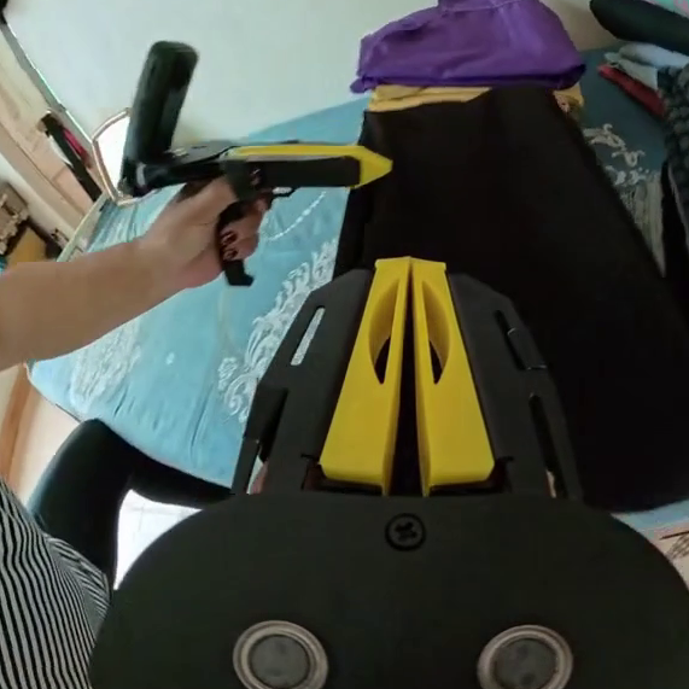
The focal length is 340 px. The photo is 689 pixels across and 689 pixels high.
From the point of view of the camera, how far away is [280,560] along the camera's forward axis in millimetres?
50

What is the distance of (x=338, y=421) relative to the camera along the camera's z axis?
75mm

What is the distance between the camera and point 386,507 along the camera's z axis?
0.178 ft

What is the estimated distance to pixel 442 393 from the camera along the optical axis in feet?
0.247

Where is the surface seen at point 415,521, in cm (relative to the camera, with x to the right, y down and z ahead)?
(1.0, 3.0, 5.2)

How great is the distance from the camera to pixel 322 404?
0.077 m

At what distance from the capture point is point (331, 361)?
0.085 m

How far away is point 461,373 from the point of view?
78 millimetres

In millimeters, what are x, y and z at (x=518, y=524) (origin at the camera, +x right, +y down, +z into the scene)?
(26, 31, 48)

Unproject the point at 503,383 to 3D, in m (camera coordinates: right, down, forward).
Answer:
(0.037, 0.010, 0.074)

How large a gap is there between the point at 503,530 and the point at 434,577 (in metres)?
0.013

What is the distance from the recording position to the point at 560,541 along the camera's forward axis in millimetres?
44

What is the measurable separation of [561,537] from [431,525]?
2.2 cm

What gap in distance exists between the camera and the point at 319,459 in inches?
2.75
